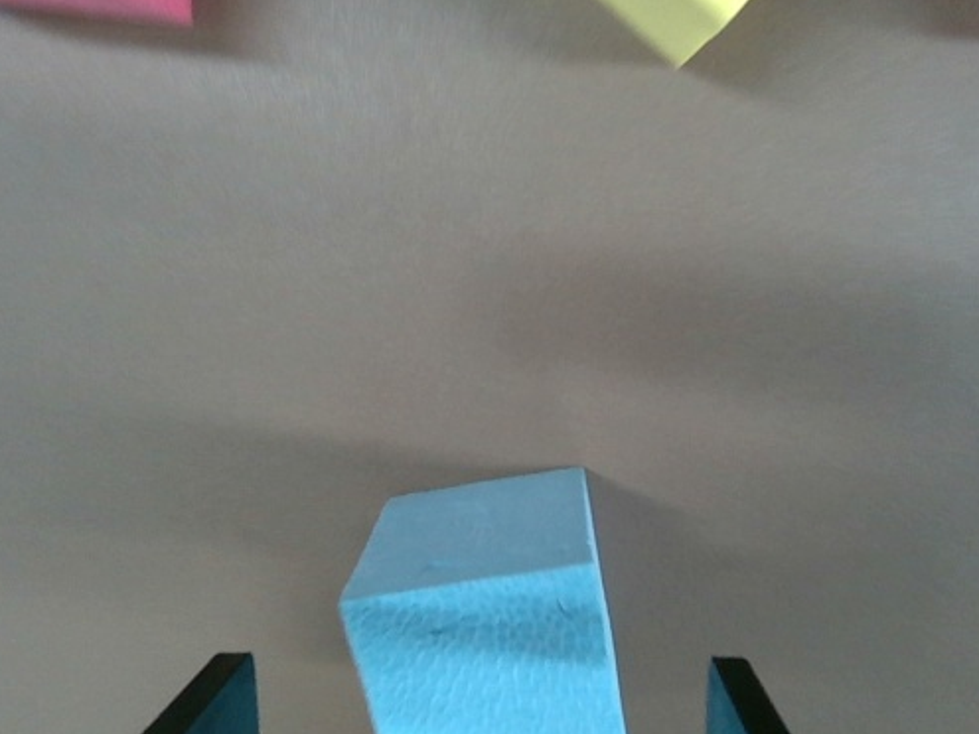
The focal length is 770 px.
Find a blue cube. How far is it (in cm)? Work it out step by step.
Location: (484, 661)
Opposite edges: (356, 664), (609, 623)
Span in pixels = √((609 - 356)² + (664 - 623)²) = 256 px
True span ≈ 6.0 cm
Depth = focal length × true span / span in pixels = 770 × 6.0 / 256 = 18.0 cm
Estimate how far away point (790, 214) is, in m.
0.205
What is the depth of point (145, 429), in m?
0.230
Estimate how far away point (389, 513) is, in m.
0.222
